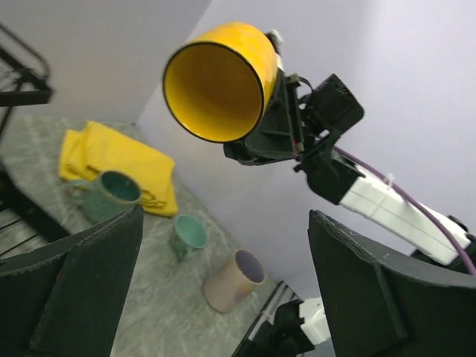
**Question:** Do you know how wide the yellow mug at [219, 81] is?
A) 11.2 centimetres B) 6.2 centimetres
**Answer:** A

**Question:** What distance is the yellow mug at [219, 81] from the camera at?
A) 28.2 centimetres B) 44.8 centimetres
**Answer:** A

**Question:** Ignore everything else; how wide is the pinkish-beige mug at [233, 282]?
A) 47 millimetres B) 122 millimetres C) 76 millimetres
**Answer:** C

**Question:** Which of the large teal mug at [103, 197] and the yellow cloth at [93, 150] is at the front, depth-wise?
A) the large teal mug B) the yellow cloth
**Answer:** A

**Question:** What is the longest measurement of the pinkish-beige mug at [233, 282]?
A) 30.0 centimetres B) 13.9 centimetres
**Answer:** B

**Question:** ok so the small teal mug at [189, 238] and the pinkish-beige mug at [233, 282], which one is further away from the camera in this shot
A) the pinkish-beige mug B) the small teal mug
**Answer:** B

